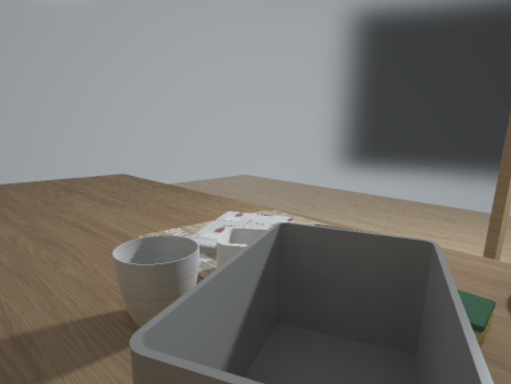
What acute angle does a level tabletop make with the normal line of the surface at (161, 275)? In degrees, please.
about 3 deg
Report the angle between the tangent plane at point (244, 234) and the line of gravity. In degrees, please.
about 1 deg
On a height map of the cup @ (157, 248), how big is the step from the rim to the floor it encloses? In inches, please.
about 2.5 inches
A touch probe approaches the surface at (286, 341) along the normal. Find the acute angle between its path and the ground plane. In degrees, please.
about 90 deg
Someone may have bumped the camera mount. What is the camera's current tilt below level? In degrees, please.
about 11 deg
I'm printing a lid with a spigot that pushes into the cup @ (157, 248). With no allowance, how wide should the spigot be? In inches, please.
about 2.8 inches
